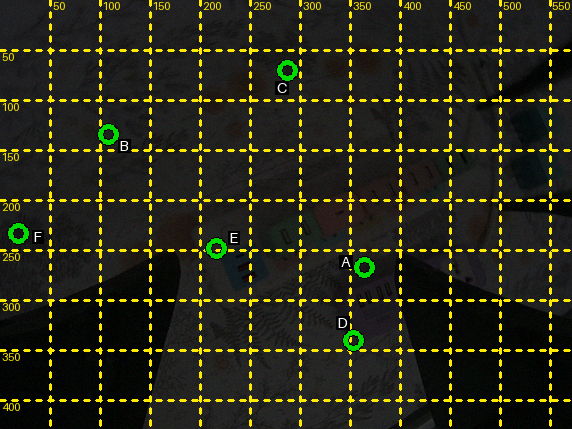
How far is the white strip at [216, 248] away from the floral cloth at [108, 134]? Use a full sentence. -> The distance of the white strip at [216, 248] from the floral cloth at [108, 134] is about 15.2 cm.
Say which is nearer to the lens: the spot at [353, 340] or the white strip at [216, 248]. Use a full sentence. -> Of the spot at [353, 340] and the white strip at [216, 248], the camera is closer to the white strip at [216, 248].
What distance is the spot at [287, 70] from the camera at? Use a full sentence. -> The range from the camera to the spot at [287, 70] is 38.4 cm.
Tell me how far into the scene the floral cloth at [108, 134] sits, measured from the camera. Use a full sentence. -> The estimated depth of the floral cloth at [108, 134] from the camera is 33.0 cm.
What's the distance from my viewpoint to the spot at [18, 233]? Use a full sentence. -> The estimated depth of the spot at [18, 233] from the camera is 30.0 cm.
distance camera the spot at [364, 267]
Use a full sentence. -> In this image, the depth of the spot at [364, 267] is roughly 36.8 cm.
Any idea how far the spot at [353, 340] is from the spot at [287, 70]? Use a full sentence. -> distance from the spot at [353, 340] to the spot at [287, 70] is roughly 29.5 cm
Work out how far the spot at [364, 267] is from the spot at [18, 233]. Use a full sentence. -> The segment joining the spot at [364, 267] and the spot at [18, 233] has a length of 32.4 cm.
